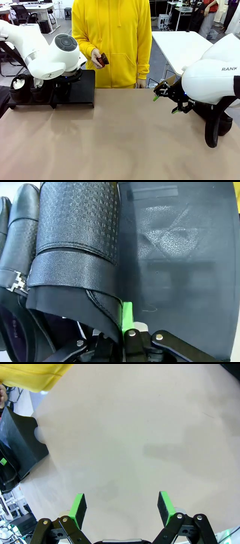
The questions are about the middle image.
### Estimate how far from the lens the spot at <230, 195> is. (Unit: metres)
About 0.160 metres from the camera.

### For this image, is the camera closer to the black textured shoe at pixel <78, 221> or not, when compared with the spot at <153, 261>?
Yes.

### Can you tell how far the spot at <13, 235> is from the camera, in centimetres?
Roughly 19.1 centimetres from the viewpoint.

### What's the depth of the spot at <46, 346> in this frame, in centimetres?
18.6 centimetres, roughly.

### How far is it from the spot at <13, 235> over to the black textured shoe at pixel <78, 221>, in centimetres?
Around 14.6 centimetres.

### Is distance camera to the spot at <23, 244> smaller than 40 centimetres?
Yes.

